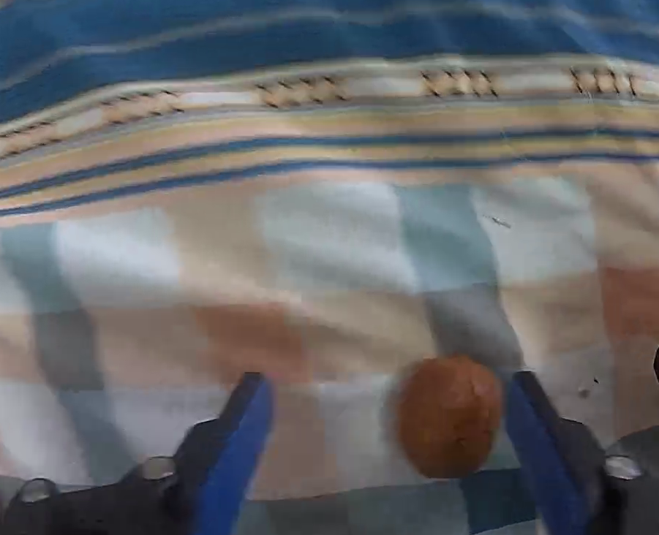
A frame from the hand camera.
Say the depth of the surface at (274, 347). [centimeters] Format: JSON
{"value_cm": 14.4}
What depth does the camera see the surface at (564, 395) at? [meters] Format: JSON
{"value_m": 0.147}
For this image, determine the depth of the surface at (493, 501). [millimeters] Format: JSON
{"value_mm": 149}
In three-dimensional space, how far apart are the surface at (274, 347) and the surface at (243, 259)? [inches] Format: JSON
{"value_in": 1.2}
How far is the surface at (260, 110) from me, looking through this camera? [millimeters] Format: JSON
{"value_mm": 136}
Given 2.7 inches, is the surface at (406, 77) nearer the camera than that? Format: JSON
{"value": false}
